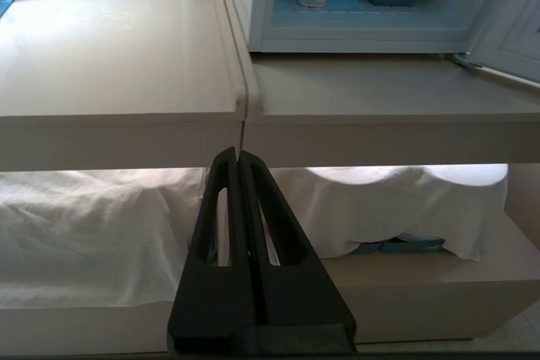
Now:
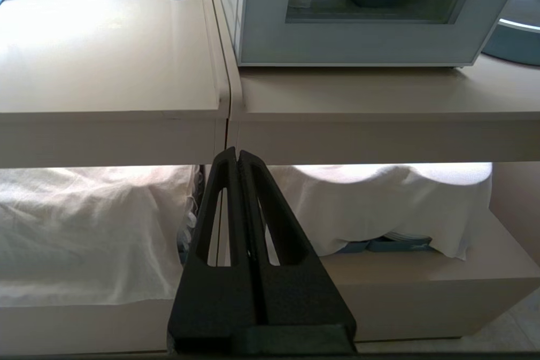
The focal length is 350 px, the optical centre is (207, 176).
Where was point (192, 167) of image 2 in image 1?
[203, 169]
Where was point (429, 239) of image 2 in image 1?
[442, 240]
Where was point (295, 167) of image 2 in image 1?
[308, 169]
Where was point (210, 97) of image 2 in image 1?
[227, 99]
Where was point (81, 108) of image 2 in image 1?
[96, 111]
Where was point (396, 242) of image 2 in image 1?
[408, 243]
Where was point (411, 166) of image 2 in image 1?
[425, 167]
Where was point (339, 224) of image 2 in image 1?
[351, 226]
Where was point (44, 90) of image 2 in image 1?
[58, 92]
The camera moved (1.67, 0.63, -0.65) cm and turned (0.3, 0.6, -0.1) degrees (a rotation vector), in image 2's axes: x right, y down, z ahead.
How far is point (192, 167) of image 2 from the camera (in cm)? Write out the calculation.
Same point in image 1: (203, 169)
Lens distortion: small
Without the rotation = (203, 169) rotated by (-0.3, -0.6, 0.1) degrees = (199, 171)
Shift in x = 199 − 192 = 7 px, too small to triangulate
Depth by eye ≈ 78.2 cm
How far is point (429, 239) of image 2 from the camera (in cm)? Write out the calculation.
Same point in image 1: (442, 240)
Lens distortion: small
Without the rotation = (442, 240) rotated by (-0.3, -0.6, 0.1) degrees = (437, 242)
Shift in x = 437 − 429 = 8 px, too small to triangulate
Depth by eye ≈ 84.9 cm
